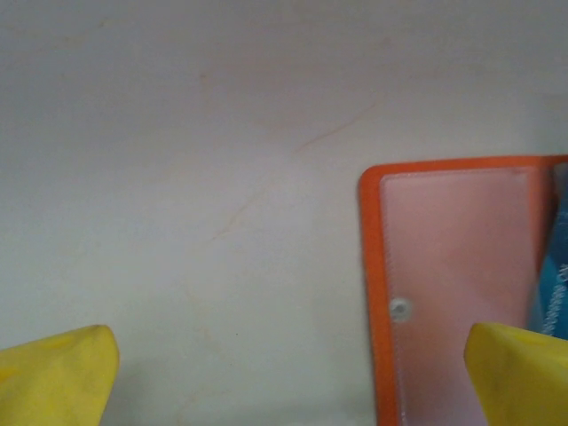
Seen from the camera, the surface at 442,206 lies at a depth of 131 mm.
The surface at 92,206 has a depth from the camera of 124 mm.
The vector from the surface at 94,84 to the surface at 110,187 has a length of 40 mm.
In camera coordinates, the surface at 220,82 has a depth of 132 mm.
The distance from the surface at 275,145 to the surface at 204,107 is 30 mm.
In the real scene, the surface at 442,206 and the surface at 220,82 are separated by 96 mm, point to point.
